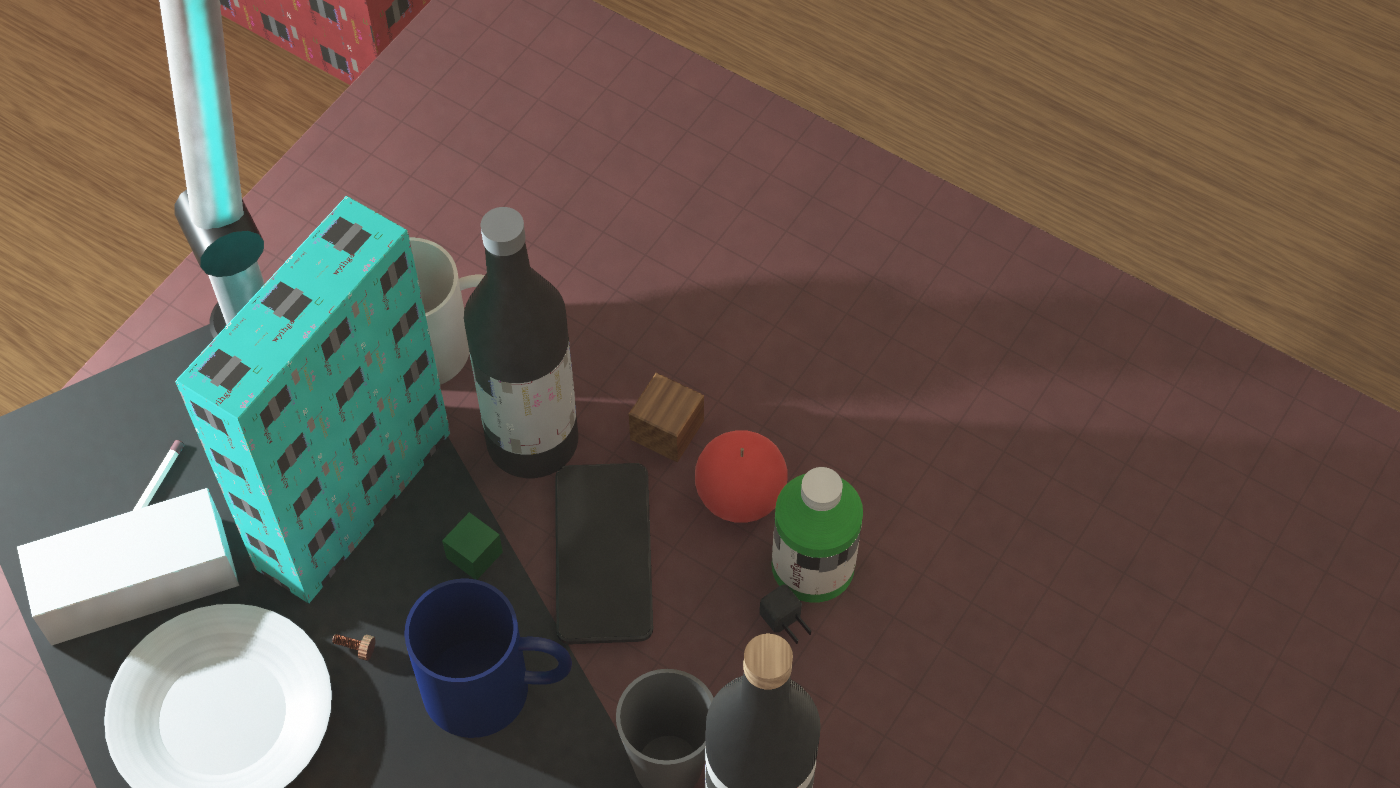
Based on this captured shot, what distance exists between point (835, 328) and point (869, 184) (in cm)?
15.5

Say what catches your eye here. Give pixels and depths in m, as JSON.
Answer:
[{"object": "charger", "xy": [782, 610], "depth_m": 1.567}, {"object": "bottle", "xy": [520, 356], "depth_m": 1.498}]

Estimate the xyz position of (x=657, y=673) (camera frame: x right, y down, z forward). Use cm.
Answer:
(-3.0, 20.0, 146.4)

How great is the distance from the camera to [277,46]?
9.781 feet

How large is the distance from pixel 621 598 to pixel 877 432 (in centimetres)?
25.8

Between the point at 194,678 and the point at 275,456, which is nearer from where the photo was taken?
the point at 275,456

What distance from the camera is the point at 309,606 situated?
1.599 meters

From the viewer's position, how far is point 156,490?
1.646 m

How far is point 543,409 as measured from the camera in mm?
1571

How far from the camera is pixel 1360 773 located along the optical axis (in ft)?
5.022

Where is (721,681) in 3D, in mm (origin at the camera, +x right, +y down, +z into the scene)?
(16, 221, 1568)

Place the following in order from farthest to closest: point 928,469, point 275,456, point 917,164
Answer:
1. point 917,164
2. point 928,469
3. point 275,456

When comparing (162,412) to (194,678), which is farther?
(162,412)

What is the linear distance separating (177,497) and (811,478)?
49.5cm

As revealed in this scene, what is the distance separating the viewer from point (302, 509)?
1.505m

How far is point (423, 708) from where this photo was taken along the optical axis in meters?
1.556

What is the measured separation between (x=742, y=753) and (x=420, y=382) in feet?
1.399

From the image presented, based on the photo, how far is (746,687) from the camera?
127.7cm
